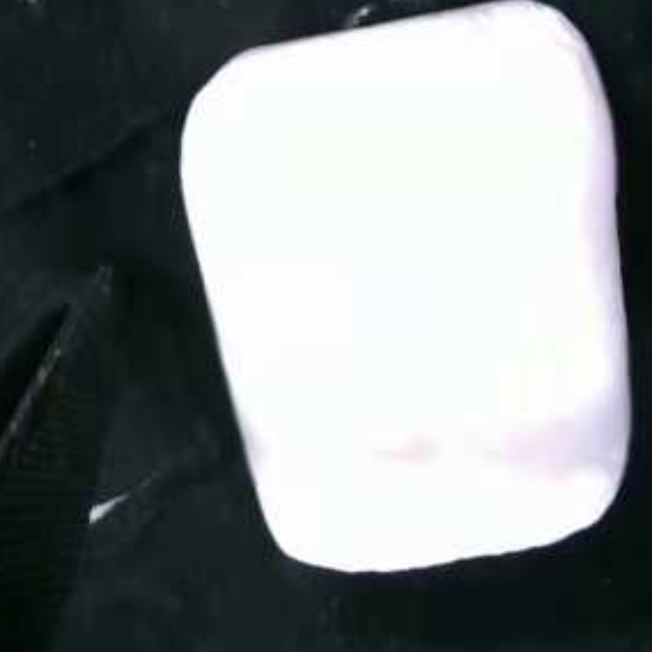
**Question:** Measured side to side, is the white rounded bar larger than 80mm? Yes or no?
**Answer:** no

